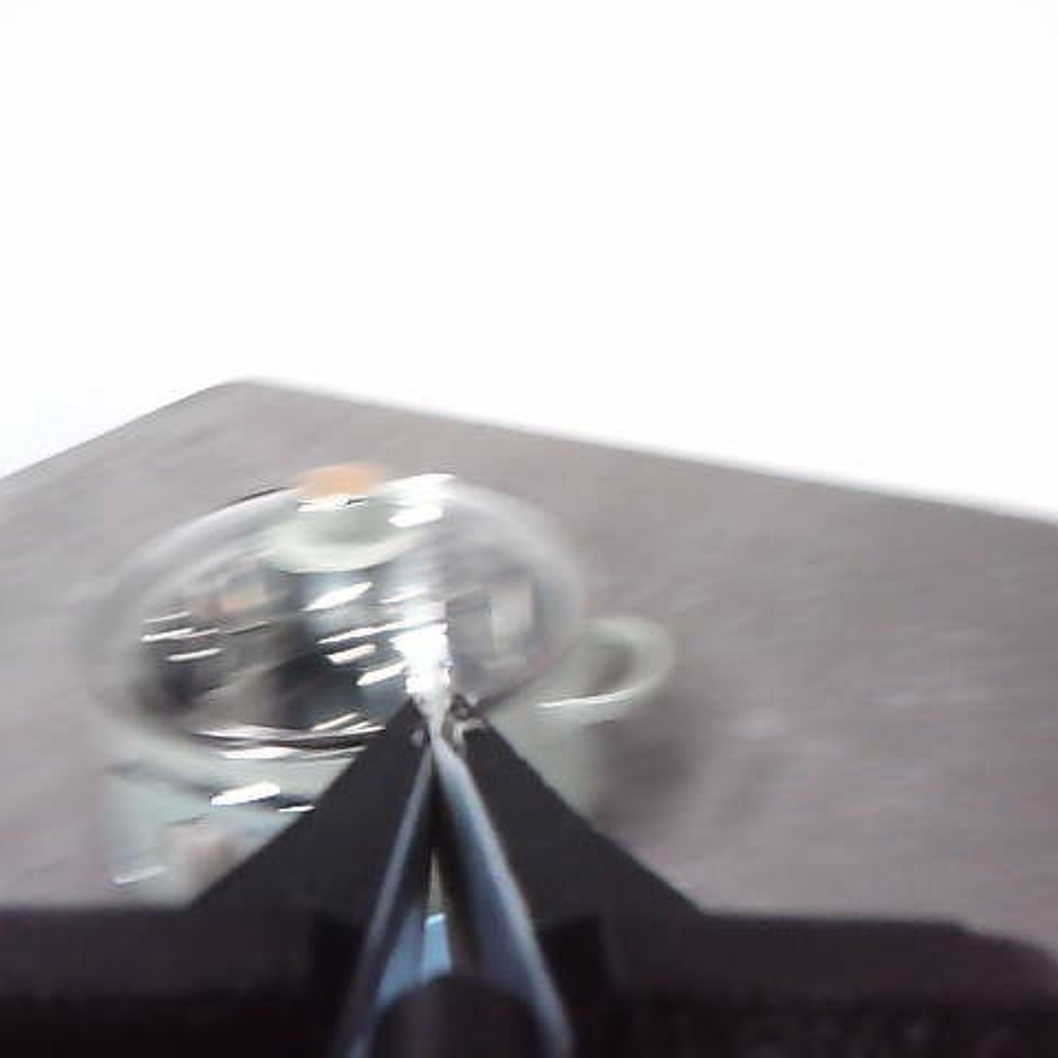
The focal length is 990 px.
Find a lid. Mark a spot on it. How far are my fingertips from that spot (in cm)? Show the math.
Where the fingertips would meet: at (437, 718), depth ~ 13.4 cm
Lid: at (281, 622), depth ~ 54.8 cm
Forward = object depth - fingertip depth = 54.8 - 13.4 = 41.4 cm
Right of the fingertips ~ -8.7 cm
Down from the fingertips ~ 2.7 cm
Straight-line distance = sqrt(forward**2 + right**2 + down**2) = sqrt(41.4**2 + (-8.7)**2 + 2.7**2) = 42.4 cm
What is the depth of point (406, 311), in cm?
101.5
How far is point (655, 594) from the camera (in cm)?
69.4
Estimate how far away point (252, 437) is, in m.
1.00
